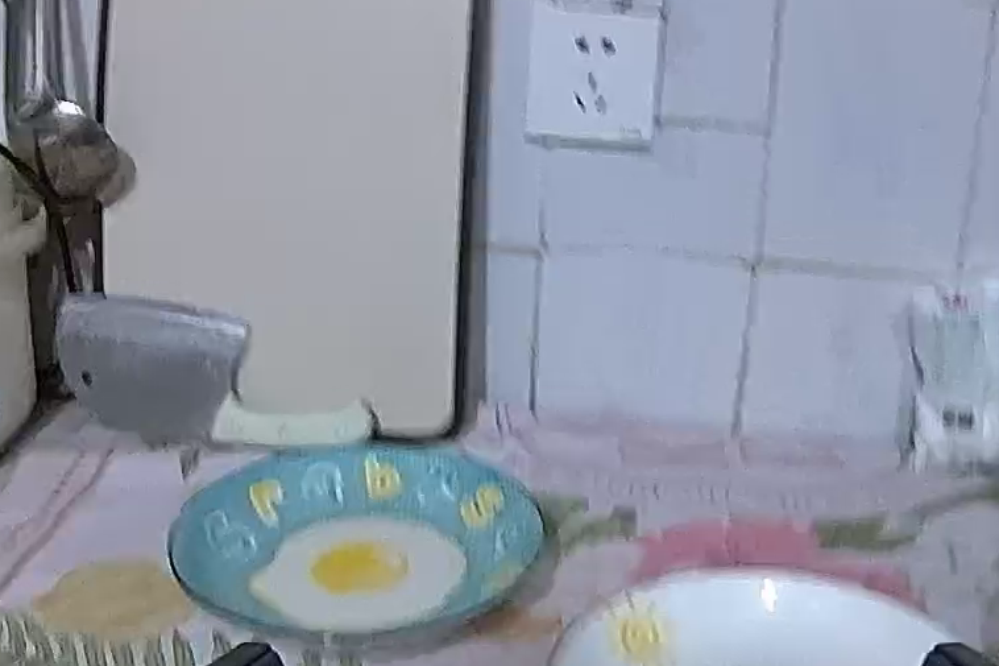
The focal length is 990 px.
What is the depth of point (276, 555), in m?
0.55
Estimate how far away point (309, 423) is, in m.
0.66
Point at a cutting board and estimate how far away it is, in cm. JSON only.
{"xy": [285, 57], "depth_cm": 59.6}
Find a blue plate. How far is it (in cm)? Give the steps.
Position in the image: (351, 540)
Opposite edges: (169, 540), (542, 540)
Span in pixels = 542 - 169 = 373 px
Actual span ≈ 21.0 cm
Depth = focal length · actual span / span in pixels = 990 · 21.0 / 373 = 55.7 cm
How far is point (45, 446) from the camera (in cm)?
62.8
